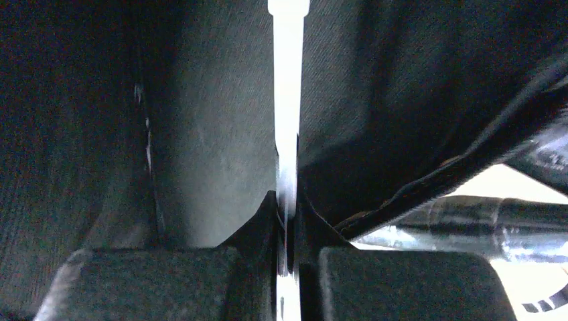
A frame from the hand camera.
The spot at pixel [151, 278] is at a depth of 3.2 centimetres.
Of the spot at pixel [290, 191] and the spot at pixel [427, 262], nearest the camera position is the spot at pixel [427, 262].
Checking the spot at pixel [66, 278] against the spot at pixel [552, 283], the farther from the camera turns out to be the spot at pixel [552, 283].
The spot at pixel [289, 150] appears at a camera distance of 8.6 centimetres.
The z-distance from the camera to the spot at pixel [104, 261] is 3.4 centimetres.
